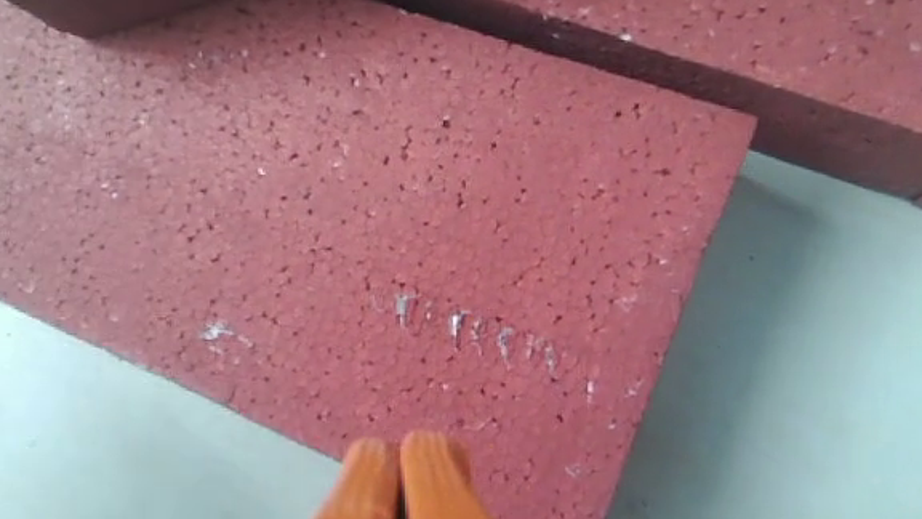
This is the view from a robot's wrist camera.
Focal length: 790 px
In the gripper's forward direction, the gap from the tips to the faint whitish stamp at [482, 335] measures 7.7 centimetres.
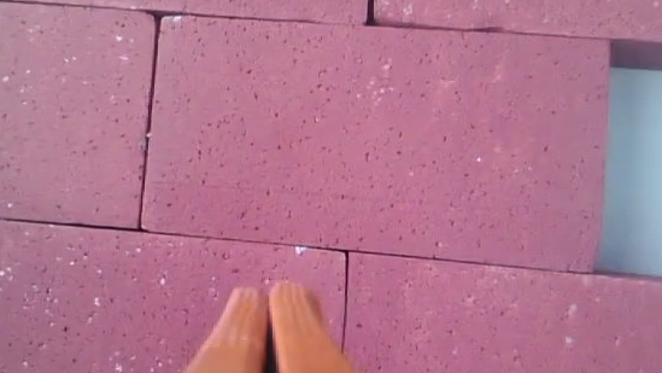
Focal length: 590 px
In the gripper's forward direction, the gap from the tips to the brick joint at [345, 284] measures 16.7 centimetres.
